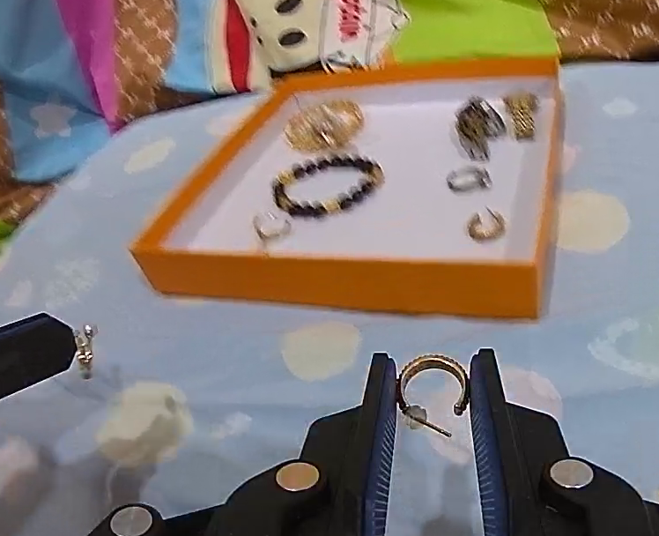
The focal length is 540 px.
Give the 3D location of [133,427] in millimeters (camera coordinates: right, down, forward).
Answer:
(-94, 74, 239)

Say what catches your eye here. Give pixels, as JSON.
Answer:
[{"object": "small pale ring", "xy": [270, 226]}, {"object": "silver ring", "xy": [466, 178]}, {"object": "black beaded bracelet", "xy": [328, 182]}, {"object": "gold half-hoop earring", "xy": [425, 383]}]

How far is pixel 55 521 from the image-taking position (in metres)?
0.211

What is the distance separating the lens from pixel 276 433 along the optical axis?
0.695 ft

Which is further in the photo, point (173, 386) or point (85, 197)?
point (85, 197)

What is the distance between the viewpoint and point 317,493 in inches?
3.07

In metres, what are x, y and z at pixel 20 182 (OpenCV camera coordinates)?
(-0.419, -0.105, 0.642)

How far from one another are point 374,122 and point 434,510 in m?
0.280

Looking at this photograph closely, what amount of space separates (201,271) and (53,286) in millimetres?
161

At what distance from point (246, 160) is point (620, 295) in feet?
0.856

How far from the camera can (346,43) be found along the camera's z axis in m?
0.501

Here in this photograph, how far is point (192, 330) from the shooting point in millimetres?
275

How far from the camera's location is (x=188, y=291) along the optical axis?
0.288 meters

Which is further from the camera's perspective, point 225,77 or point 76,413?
point 225,77

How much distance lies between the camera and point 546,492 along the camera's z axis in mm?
73

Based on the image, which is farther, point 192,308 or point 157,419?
point 192,308

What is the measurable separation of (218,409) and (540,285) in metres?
0.145

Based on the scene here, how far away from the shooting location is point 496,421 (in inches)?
3.56
